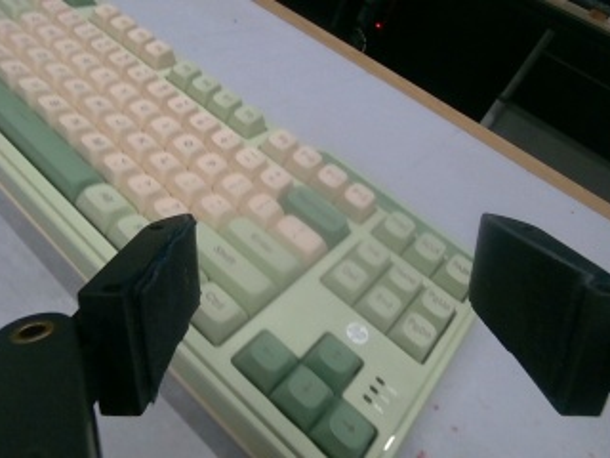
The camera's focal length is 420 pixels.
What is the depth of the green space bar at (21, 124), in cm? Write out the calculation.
Actual size ~ 1.7 cm
Edges: (8, 137), (33, 113)
Apparent size = sqrt((33 - 8)**2 + (137 - 113)**2) = 35 px
Distance = focal length * actual size / apparent size = 420 * 1.7 / 35 = 20.4 cm
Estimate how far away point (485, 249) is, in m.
0.095
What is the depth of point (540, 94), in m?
1.448
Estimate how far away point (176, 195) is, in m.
0.202
